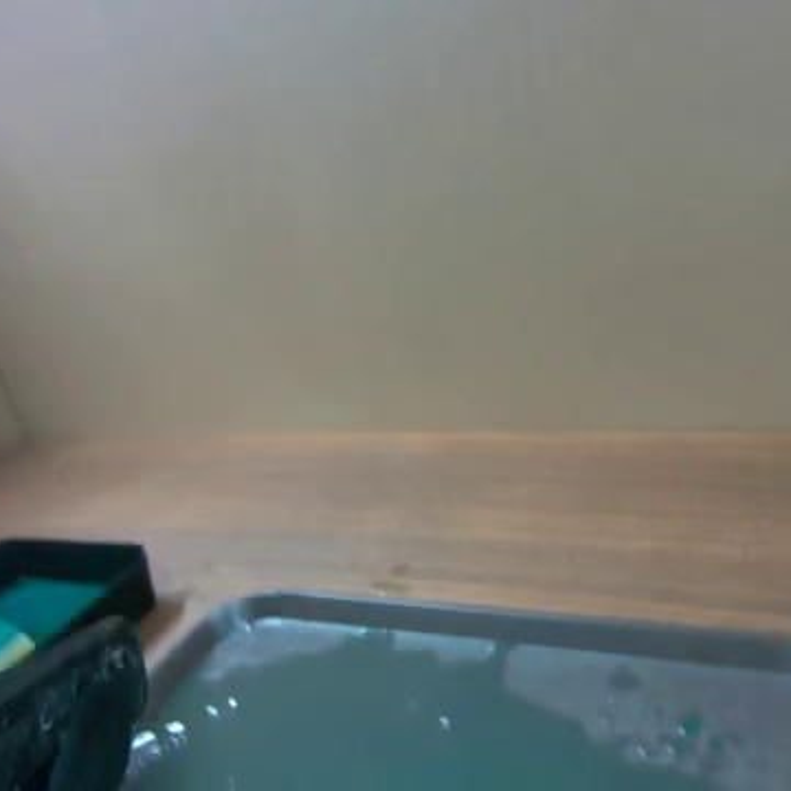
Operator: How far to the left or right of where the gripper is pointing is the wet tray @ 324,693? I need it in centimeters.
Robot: Maybe 9.5 centimeters to the left.
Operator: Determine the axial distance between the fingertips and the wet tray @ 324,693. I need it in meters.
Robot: 0.230 meters forward.
